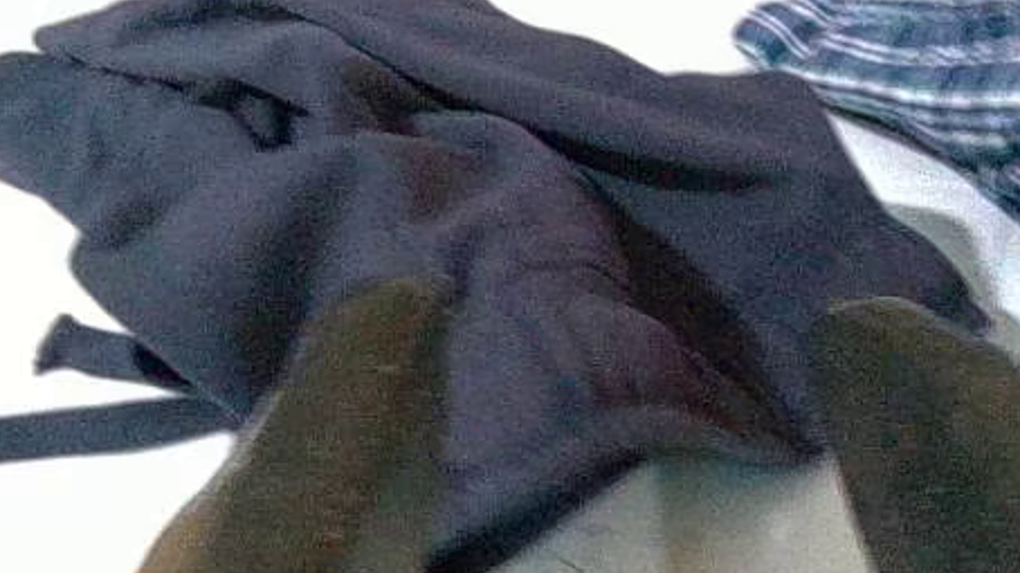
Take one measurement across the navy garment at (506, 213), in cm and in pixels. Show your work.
Real size: about 21.8 cm
Opposite edges: (52, 365), (817, 110)
Size in pixels = sqrt((817 - 52)^2 + (365 - 110)^2) = 806 px
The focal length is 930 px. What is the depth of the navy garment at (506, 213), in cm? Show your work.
Distance = focal length * real size / size in pixels = 930 * 21.8 / 806 = 25.2 cm
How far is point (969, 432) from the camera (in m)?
0.07
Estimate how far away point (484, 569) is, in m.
0.17
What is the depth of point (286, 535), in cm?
6.2
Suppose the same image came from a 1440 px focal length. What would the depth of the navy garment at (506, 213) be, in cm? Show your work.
Distance = focal length * real size / size in pixels = 1440 * 21.8 / 806 = 38.9 cm
